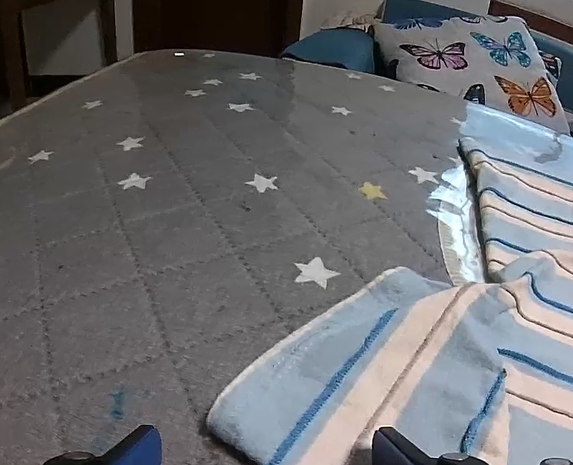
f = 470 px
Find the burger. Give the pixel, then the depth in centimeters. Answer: I don't see the burger anywhere in the frame.
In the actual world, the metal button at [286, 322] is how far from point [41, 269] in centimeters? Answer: I can't see the metal button here.
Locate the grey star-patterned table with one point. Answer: [75, 270]
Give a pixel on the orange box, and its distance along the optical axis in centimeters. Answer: I can't spot any orange box.
